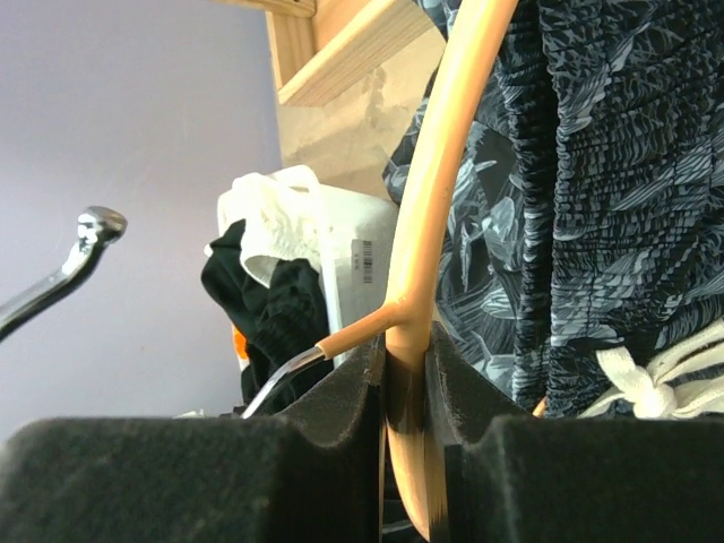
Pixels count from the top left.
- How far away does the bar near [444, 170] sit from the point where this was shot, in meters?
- roughly 0.109 meters
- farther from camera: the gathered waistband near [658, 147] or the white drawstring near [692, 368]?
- the white drawstring
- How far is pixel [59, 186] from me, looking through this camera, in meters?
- roughly 0.665 meters
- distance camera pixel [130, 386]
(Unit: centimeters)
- roughly 71.6 centimeters
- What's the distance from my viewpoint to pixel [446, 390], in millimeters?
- roughly 89 millimeters
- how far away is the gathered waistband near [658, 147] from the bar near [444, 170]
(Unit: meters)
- roughly 0.093 meters
